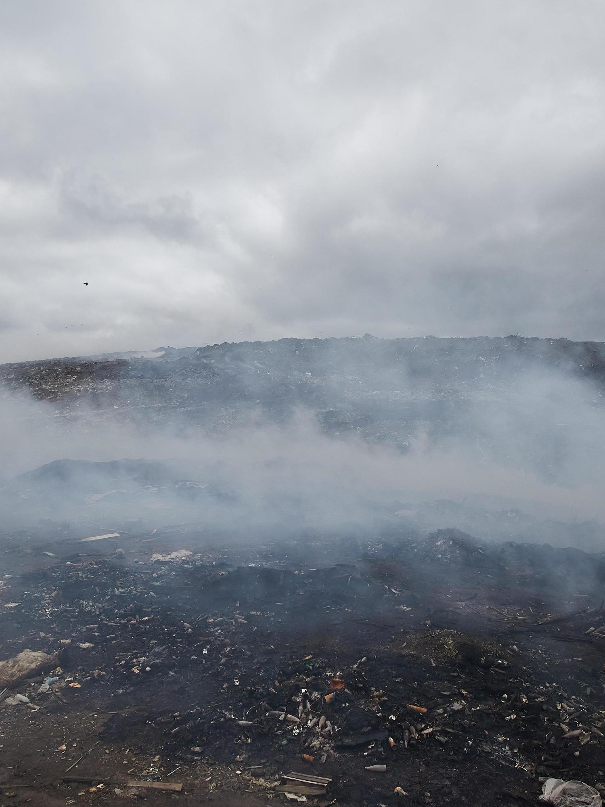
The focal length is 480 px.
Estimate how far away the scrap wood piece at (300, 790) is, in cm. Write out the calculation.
Opposite edges: (274, 787), (325, 792)
Actual span ≈ 38.2 cm
Apparent span = √((325 - 274)² + (792 - 787)²) = 51 px
Depth = focal length · actual span / apparent span = 480 · 38.2 / 51 = 359.5 cm
